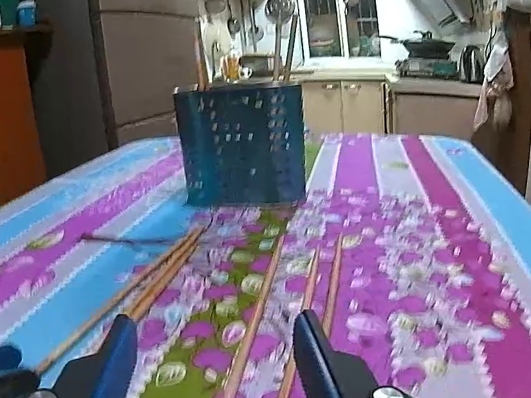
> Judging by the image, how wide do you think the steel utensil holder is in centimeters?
14.1
